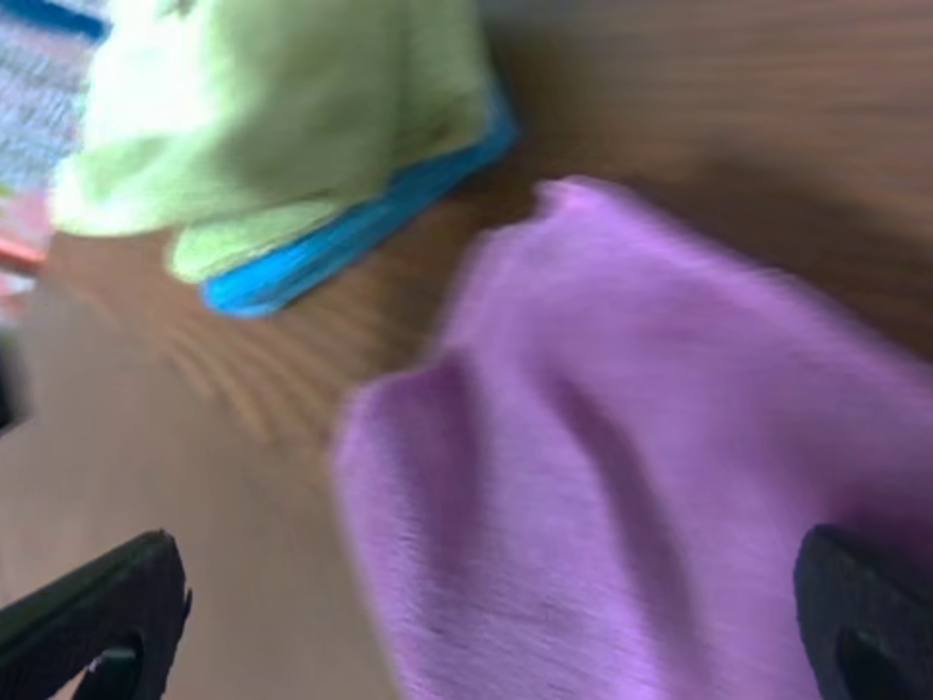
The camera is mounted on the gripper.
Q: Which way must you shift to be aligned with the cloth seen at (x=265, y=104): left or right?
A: left
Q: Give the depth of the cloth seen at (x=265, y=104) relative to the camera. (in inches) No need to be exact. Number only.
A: 8
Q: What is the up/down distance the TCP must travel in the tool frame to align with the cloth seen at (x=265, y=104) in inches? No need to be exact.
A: up by 2
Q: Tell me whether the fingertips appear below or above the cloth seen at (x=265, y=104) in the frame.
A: below
